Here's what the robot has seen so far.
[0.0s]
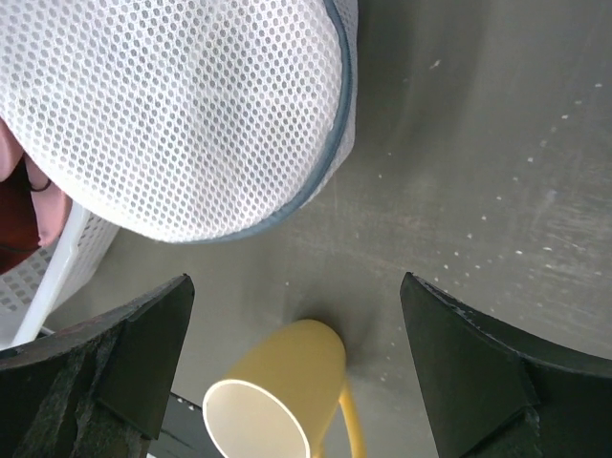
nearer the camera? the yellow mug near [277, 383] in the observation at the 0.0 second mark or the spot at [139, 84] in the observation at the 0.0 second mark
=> the spot at [139, 84] in the observation at the 0.0 second mark
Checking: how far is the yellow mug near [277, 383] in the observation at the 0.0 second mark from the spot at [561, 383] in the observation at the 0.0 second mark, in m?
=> 0.197 m
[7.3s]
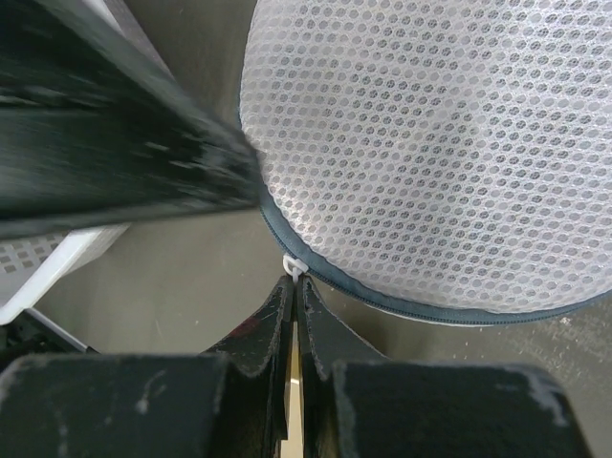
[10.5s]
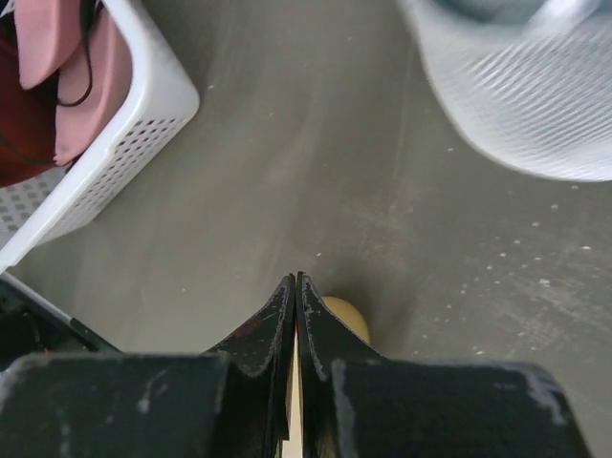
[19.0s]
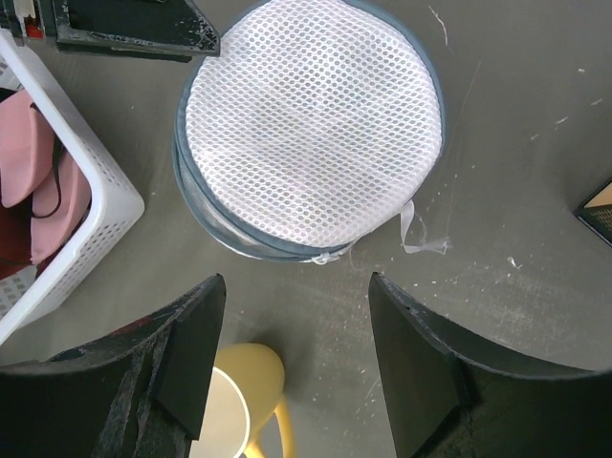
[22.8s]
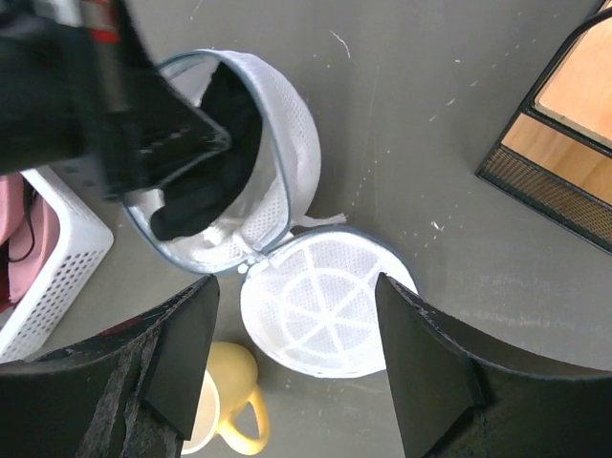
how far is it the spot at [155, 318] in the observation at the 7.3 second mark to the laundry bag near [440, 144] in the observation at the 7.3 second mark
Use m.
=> 0.340 m
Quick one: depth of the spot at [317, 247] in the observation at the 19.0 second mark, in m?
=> 0.221 m
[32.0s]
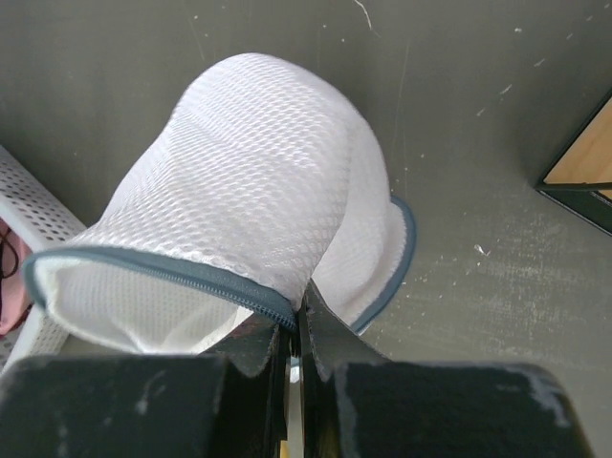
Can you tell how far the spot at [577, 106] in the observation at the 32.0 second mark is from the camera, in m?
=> 0.265 m
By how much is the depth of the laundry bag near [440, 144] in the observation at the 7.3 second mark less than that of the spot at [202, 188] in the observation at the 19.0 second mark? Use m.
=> 0.104 m
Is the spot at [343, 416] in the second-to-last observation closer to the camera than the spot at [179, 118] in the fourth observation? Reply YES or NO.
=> NO
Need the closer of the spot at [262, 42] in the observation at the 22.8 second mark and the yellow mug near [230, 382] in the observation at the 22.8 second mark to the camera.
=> the yellow mug near [230, 382] in the observation at the 22.8 second mark
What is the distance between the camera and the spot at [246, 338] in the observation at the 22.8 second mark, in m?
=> 0.406 m
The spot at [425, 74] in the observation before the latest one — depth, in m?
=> 0.375 m
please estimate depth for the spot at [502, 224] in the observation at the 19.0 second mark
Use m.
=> 0.317 m
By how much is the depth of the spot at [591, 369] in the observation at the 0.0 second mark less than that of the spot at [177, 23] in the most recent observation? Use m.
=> 0.298 m
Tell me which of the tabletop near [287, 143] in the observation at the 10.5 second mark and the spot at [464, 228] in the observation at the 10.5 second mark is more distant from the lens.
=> the tabletop near [287, 143] in the observation at the 10.5 second mark
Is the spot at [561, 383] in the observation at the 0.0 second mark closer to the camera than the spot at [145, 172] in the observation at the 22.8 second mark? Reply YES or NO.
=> YES
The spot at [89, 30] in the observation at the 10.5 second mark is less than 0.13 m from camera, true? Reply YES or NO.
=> NO
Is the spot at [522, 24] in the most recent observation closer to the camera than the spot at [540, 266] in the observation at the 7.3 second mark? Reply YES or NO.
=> NO
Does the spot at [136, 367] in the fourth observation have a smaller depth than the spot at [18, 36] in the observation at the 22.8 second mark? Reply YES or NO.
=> YES
